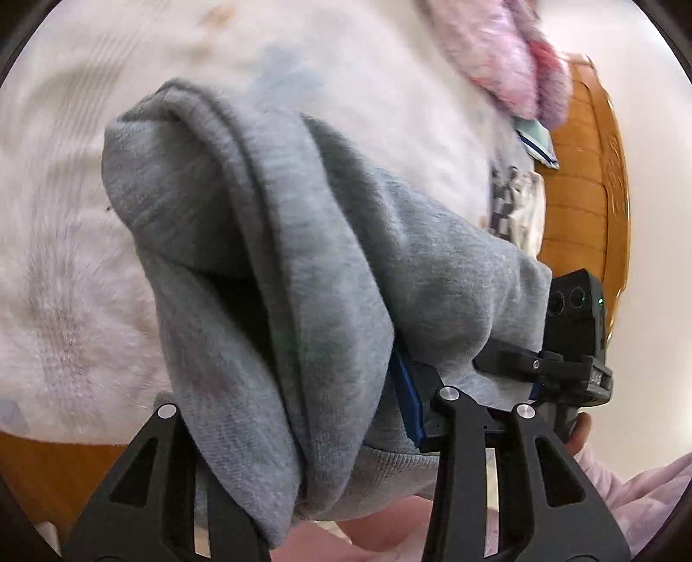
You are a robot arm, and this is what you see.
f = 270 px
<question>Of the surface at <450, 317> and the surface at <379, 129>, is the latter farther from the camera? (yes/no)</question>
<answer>yes</answer>
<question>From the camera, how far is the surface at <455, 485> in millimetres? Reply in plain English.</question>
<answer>That's 46 mm.</answer>
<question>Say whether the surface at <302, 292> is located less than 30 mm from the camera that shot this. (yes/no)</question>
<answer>no</answer>
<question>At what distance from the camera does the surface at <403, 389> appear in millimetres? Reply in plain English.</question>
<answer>Somewhere near 93 mm.</answer>
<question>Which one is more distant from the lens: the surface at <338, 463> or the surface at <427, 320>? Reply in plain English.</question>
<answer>The surface at <427, 320> lies farther out.</answer>
